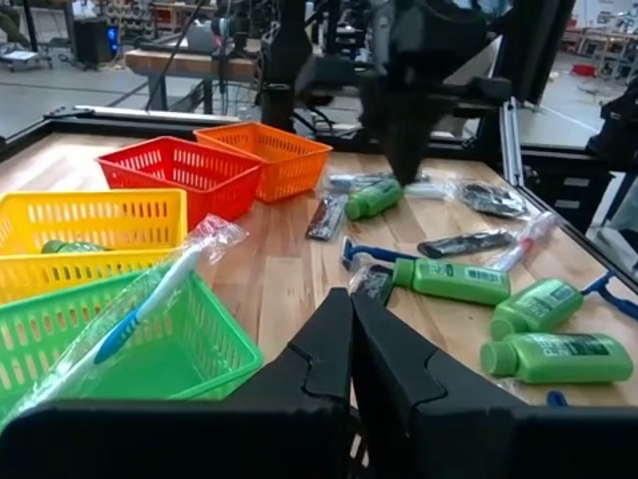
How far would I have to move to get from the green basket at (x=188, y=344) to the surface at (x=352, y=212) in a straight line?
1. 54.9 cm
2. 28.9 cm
2. 28.9 cm

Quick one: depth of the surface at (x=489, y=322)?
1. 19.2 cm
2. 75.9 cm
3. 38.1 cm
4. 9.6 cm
3. 38.1 cm

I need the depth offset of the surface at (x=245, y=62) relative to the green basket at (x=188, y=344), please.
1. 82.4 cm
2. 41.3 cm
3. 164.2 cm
3. 164.2 cm

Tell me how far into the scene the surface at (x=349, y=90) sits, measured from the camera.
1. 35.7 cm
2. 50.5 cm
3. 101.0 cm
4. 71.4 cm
1. 35.7 cm

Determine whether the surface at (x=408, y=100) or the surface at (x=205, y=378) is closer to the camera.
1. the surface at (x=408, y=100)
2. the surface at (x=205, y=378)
2. the surface at (x=205, y=378)

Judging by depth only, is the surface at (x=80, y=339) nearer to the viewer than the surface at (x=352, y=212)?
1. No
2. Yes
2. Yes

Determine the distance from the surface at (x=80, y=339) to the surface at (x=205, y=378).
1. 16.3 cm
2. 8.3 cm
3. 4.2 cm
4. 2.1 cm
2. 8.3 cm

